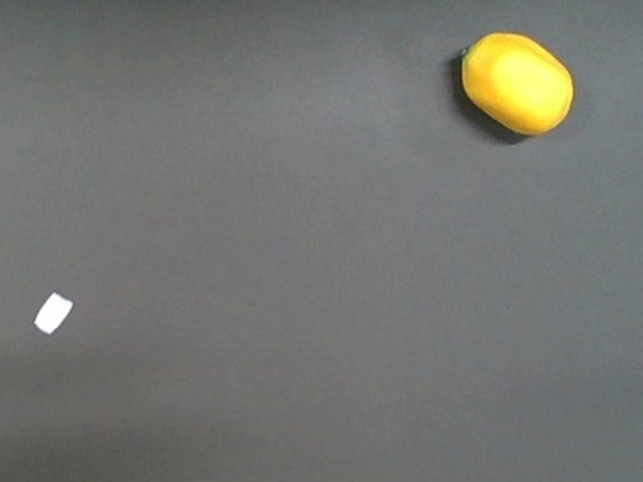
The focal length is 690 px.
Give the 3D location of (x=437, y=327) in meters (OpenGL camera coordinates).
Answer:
(0.088, -0.067, -0.544)

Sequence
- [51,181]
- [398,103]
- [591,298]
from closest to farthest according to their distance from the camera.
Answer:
1. [51,181]
2. [398,103]
3. [591,298]

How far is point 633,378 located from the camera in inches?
22.51

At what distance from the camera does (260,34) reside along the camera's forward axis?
50.3 centimetres

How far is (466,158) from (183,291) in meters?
0.23

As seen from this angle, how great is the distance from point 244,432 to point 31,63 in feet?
1.04

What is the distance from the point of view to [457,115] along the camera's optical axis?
20.85 inches

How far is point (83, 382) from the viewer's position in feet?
1.66

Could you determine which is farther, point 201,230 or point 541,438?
point 541,438

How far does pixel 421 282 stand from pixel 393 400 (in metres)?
0.10

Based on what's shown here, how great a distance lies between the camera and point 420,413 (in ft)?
1.80

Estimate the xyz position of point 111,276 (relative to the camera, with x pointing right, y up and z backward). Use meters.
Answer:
(-0.157, -0.026, -0.503)

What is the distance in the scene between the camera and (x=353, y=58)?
1.686 ft

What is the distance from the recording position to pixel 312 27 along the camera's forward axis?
0.51m

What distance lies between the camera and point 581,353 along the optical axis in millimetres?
563

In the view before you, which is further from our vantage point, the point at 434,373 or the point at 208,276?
the point at 434,373

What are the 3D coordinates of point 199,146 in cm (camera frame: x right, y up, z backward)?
(-8.9, 6.9, -50.3)

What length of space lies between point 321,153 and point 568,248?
20.3 centimetres

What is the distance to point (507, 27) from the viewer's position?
0.53 meters

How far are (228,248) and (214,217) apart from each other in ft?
0.08

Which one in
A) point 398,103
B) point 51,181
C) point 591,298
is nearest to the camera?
point 51,181

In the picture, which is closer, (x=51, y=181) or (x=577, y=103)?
(x=51, y=181)

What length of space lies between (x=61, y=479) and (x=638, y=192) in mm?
496
